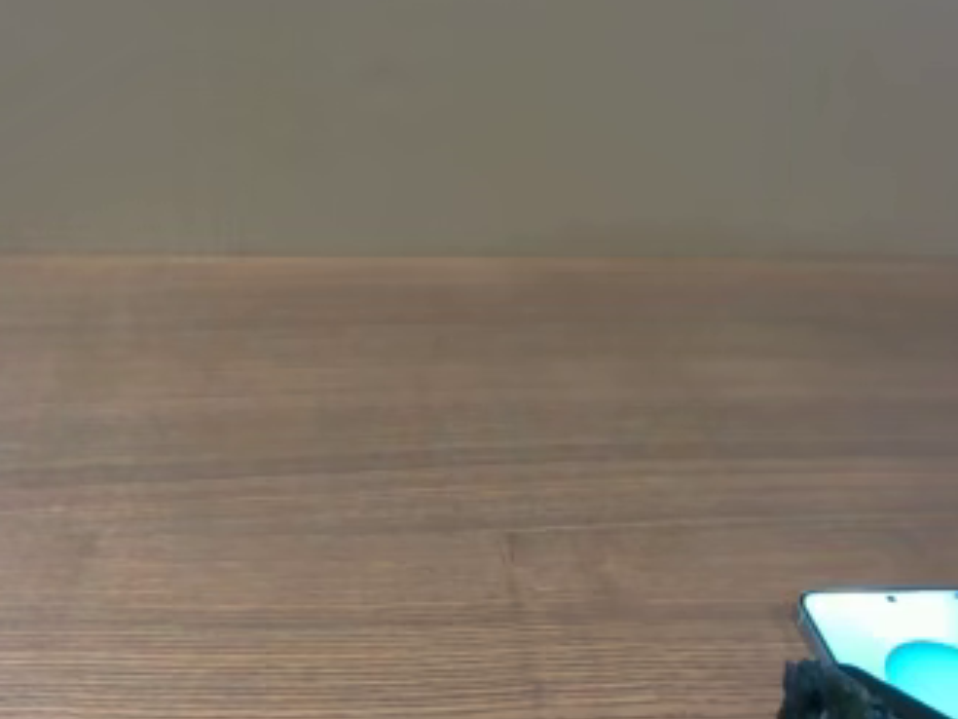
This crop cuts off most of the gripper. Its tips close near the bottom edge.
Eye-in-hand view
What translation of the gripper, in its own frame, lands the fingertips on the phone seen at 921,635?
Right by 0.197 m, down by 0.156 m, forward by 0.185 m.
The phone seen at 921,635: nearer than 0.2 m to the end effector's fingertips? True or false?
False.
